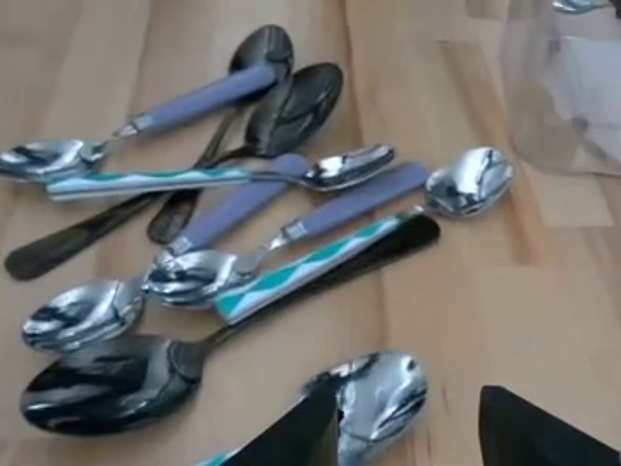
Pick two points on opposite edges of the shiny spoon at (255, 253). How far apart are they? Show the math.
Real span ≈ 12.6 cm
Opposite edges: (151, 294), (380, 206)
Span in the image = √((380 - 151)² + (294 - 206)²) = 245 px
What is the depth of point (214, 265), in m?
0.26
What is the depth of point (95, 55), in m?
0.36
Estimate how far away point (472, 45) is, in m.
0.40
